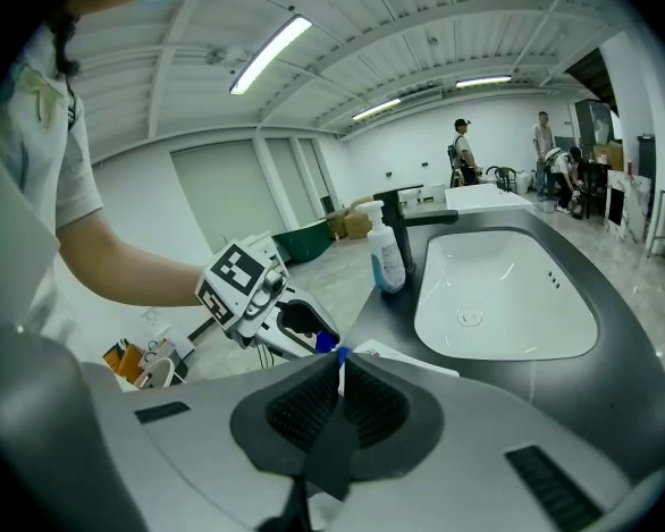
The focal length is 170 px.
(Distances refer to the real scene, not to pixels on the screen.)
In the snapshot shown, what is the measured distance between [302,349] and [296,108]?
13.635 ft

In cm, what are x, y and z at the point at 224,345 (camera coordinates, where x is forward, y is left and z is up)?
(173.7, 127.9, -92.8)

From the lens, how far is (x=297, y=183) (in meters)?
3.737

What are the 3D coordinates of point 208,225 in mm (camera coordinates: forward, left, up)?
(2377, 1977, 645)

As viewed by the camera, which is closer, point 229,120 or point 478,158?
point 229,120

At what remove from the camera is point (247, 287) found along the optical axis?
183 mm

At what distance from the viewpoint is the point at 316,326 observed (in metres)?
0.259

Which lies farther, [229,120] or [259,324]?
[229,120]

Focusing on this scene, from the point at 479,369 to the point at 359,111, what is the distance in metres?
4.976

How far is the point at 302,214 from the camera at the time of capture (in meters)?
3.858

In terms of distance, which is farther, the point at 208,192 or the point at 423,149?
the point at 423,149

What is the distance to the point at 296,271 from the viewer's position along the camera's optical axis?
2.982 m

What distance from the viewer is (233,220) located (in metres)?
2.691

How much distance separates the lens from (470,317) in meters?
0.324

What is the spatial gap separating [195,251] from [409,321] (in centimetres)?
285.0

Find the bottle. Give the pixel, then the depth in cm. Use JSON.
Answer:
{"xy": [386, 255], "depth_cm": 28.4}

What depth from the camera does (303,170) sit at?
12.170 feet

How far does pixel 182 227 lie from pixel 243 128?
2.140m
